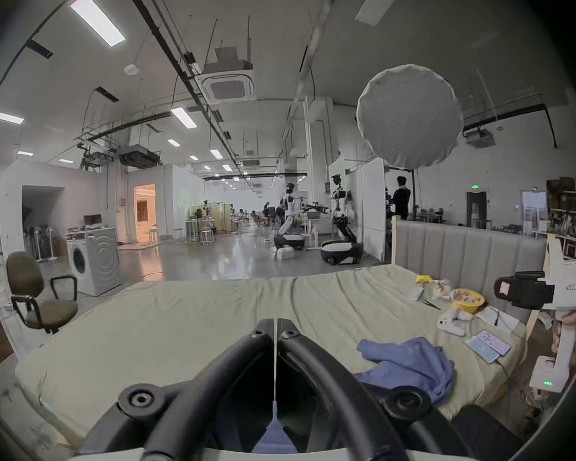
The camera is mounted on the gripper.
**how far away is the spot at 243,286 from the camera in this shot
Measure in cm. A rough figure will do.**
110 cm.

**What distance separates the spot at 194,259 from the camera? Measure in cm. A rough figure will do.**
389 cm.

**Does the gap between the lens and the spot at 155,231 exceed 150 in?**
Yes.

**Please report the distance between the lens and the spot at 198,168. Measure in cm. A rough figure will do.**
722 cm.

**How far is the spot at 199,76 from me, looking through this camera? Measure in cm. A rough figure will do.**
231 cm.

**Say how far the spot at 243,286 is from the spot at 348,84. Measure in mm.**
6624 mm.

